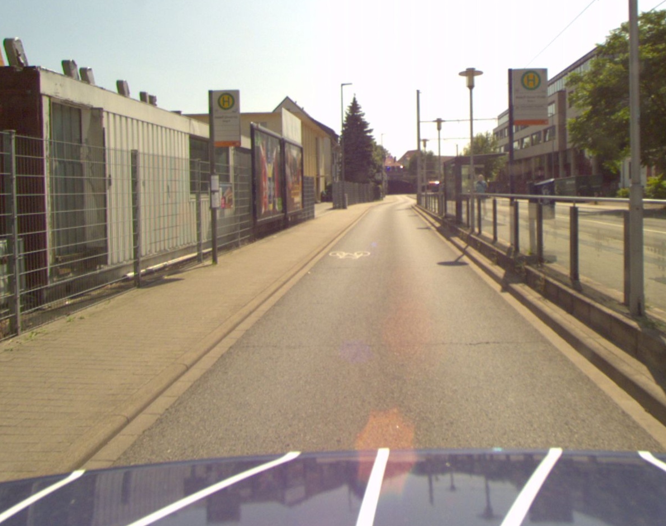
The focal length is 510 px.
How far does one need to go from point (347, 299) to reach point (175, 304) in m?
2.46

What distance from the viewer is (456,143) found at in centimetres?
4229

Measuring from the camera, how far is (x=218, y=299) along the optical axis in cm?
794

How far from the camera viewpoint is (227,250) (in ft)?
41.8

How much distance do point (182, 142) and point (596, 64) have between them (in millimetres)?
25965

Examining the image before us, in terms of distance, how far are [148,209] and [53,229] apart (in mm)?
2375

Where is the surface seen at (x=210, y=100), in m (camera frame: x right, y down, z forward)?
(-2.31, -3.14, 9.73)

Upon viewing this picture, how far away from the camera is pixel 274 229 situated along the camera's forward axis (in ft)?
54.8

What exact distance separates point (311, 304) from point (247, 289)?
1322mm

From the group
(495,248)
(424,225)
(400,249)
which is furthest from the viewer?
(424,225)

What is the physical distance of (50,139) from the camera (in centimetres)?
702

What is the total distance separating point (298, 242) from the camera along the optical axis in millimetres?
15557

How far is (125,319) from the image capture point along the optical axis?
681 cm

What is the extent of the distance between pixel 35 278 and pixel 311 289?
3.87 meters

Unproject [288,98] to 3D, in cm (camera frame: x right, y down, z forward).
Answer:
(-531, -2049, 6198)

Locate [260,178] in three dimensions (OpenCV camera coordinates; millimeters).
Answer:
(-1998, -2452, 14594)

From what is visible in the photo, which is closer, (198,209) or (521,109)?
(521,109)

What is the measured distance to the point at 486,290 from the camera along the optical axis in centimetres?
843

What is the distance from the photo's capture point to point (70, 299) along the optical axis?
7.35 metres

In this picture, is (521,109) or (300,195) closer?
(521,109)

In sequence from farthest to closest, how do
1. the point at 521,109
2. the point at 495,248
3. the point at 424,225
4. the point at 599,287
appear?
the point at 424,225
the point at 495,248
the point at 521,109
the point at 599,287

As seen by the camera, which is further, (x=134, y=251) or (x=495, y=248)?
(x=495, y=248)

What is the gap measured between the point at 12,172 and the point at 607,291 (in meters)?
6.88
